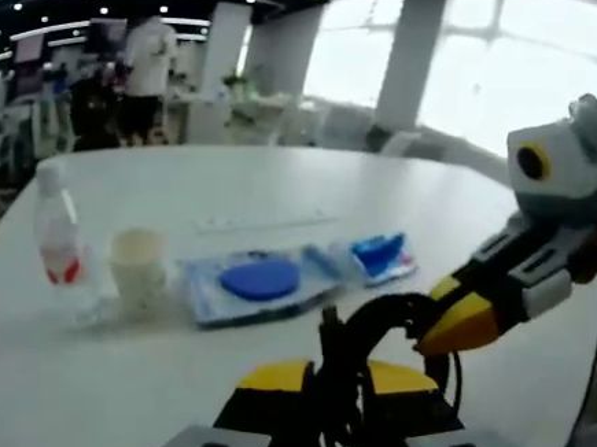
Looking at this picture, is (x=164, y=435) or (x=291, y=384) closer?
(x=291, y=384)

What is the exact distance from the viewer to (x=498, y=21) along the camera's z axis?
5.485ft

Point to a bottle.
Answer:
[56, 235]

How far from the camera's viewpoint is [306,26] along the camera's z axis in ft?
13.38

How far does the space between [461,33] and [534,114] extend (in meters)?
1.09

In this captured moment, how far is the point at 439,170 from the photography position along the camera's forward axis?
1.39 meters

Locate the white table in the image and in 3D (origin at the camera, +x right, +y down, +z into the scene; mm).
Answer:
(295, 191), at (-7, -78, 705)

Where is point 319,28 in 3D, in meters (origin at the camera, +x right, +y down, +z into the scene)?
(0.224, -3.090, 3.849)

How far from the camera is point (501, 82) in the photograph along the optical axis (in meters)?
1.83

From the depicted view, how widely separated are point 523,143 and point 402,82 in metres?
3.09

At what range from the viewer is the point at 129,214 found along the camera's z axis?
47.0cm

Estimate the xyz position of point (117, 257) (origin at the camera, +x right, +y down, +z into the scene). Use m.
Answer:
(-0.182, 0.030, 0.249)

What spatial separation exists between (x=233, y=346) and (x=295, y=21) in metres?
5.50

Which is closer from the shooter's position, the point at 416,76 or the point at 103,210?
the point at 103,210

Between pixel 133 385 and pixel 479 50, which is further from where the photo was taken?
pixel 479 50

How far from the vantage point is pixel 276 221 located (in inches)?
21.31

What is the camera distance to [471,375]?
0.26 m

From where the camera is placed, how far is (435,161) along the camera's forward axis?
248.5 centimetres

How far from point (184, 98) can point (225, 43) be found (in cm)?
290.8
